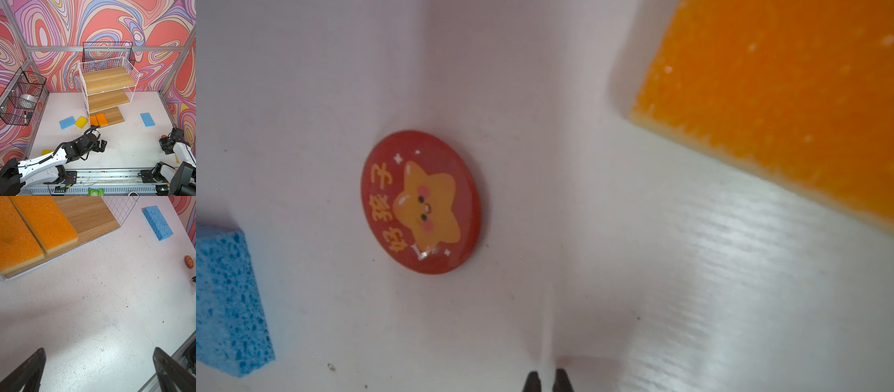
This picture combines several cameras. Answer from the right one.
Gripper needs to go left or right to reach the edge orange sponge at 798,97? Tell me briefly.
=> Measured against the claw, the edge orange sponge at 798,97 lies right.
